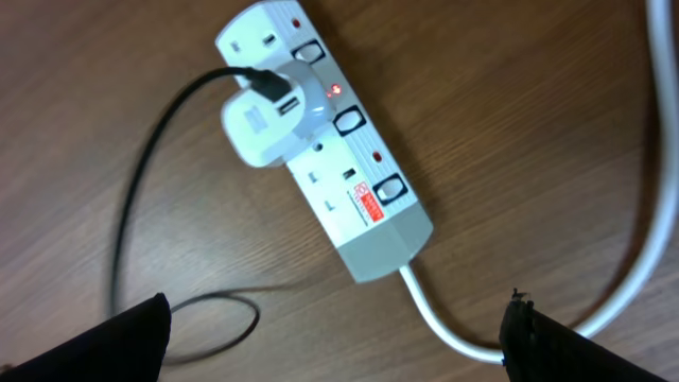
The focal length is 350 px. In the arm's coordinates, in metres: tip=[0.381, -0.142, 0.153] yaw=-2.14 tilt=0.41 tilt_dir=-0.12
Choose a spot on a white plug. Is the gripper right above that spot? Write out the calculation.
White plug: at (270, 127)
Spot straight below the gripper: (375, 230)
Offset right in the image ≈ -0.062 m
Offset up in the image ≈ 0.065 m
Image right, in the arm's axes = (cos(yaw), sin(yaw)) = (cos(-2.14), sin(-2.14)) = (-0.539, -0.842)
Image up, in the arm's axes = (-sin(yaw), cos(yaw)) = (0.842, -0.539)
Move = offset right * image right + offset up * image up = -0.062 * (-0.539, -0.842) + 0.065 * (0.842, -0.539) = (0.088, 0.017) m
Target = tip + move = (0.381, -0.142) + (0.088, 0.017) = (0.469, -0.125) m
Distance to move = sqrt(0.088^2 + 0.017^2) = 0.090 m
Lined up (within 0.02 m)? 0.090 >= 0.02, so no
